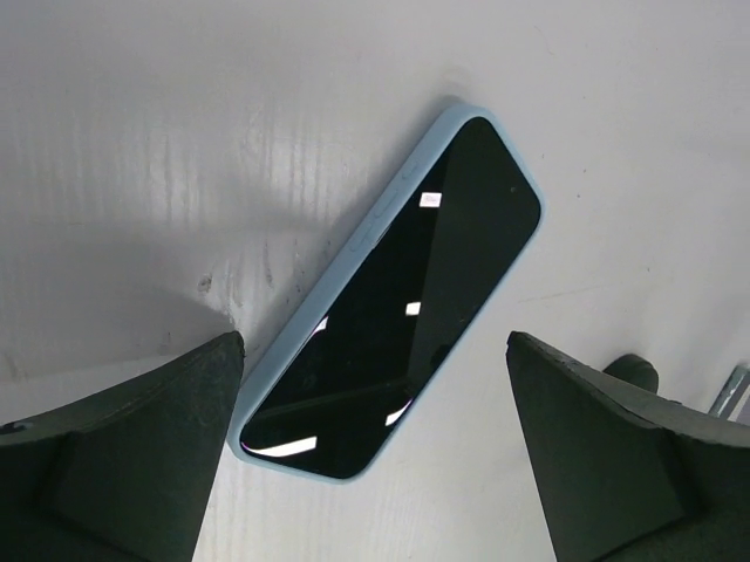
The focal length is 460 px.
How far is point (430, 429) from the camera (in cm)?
23.9
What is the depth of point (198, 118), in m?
0.119
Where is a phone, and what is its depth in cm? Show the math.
Position in the image: (345, 371)
Edges: (274, 468), (509, 148)
Size in the image = √((509 − 274)² + (468 − 148)²) = 397 px
Actual size ≈ 14.8 cm
Depth = focal length × actual size ÷ size in the image = 460 × 14.8 ÷ 397 = 17.1 cm
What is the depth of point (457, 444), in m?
0.261
